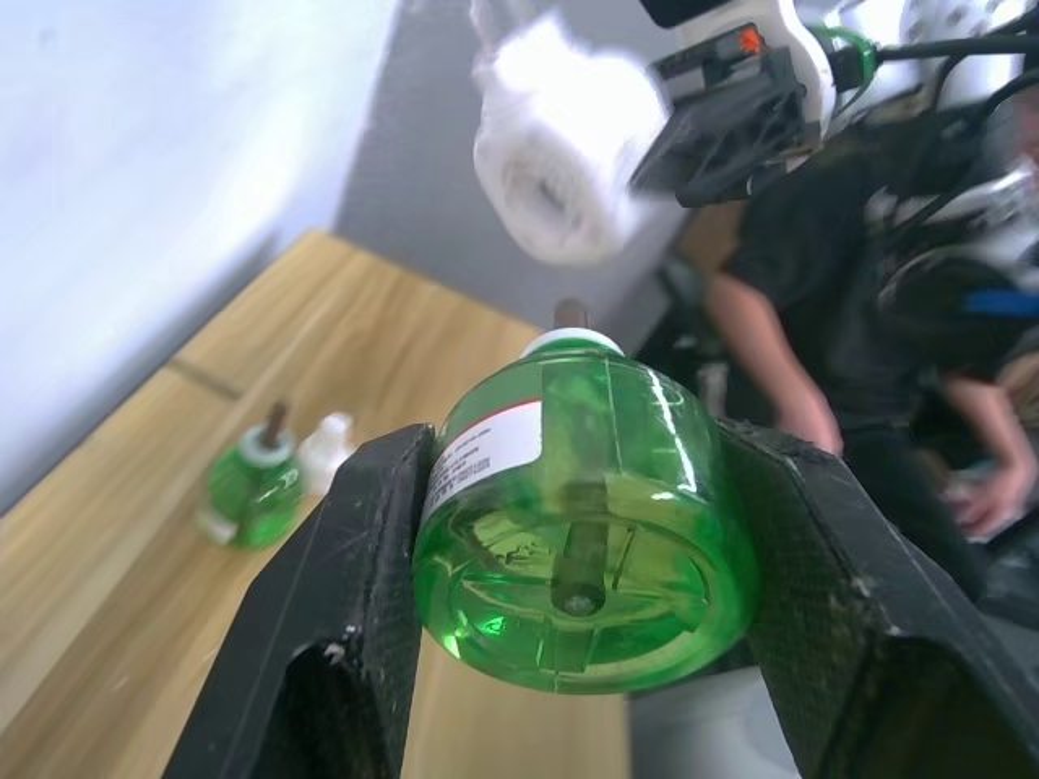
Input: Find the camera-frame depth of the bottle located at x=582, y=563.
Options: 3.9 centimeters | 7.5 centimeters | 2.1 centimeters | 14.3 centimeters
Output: 7.5 centimeters
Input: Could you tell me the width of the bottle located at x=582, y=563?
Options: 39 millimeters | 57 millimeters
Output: 39 millimeters
